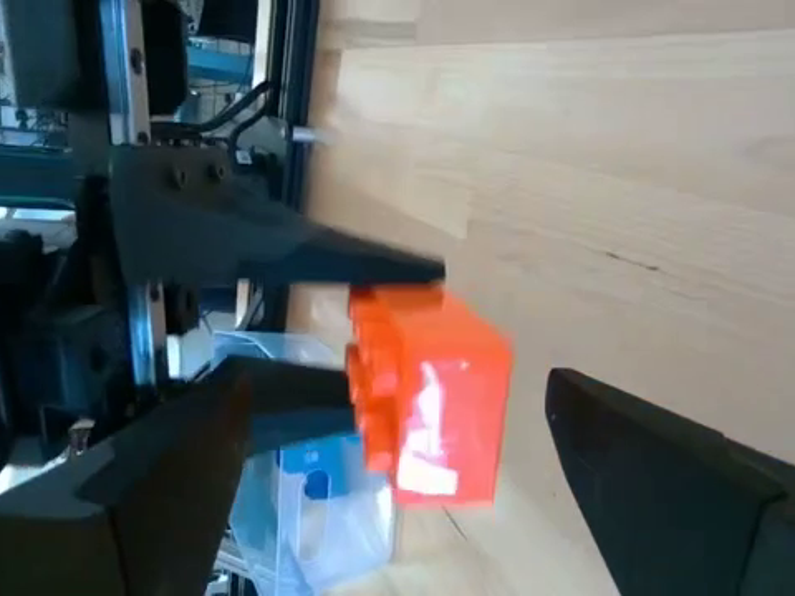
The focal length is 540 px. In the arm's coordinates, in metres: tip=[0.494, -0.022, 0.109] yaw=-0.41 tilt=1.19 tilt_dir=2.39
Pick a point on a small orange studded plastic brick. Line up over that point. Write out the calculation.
Small orange studded plastic brick: pixel (428, 358)
Spot straight below the gripper: (753, 352)
Gap right in the picture ≈ 0.013 m, ignoring height (the point only appears left of the landing spot because of the viewpoint)
Gap up in the picture ≈ 0.008 m
Picture right, in the arm's axes = (cos(yaw), sin(yaw)) = (cos(-0.41), sin(-0.41)) = (0.917, -0.399)
Picture up, in the arm's axes = (-sin(yaw), cos(yaw)) = (0.399, 0.917)
Move = gap right × picture right + gap up × picture up = 0.013 × (0.917, -0.399) + 0.008 × (0.399, 0.917) = (0.015, 0.002) m
Target = tip + move = (0.494, -0.022) + (0.015, 0.002) = (0.509, -0.020) m
Distance to move = √(0.015² + 0.002²) = 0.015 m
Lined up before moving (within 0.02 m)? 0.015 < 0.02, so yes
